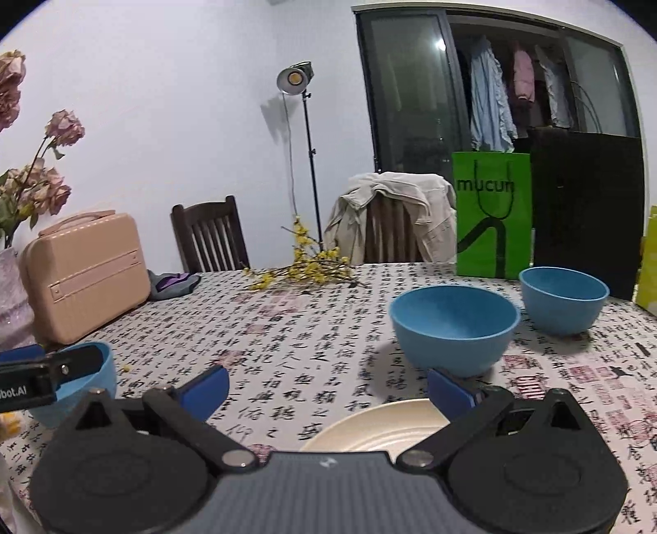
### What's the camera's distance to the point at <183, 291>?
approximately 72.5 cm

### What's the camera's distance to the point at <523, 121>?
approximately 227.0 cm

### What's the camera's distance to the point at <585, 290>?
approximately 36.5 cm

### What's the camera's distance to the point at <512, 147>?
approximately 202.9 cm

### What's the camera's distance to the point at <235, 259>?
approximately 135.7 cm

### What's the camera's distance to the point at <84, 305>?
approximately 50.2 cm

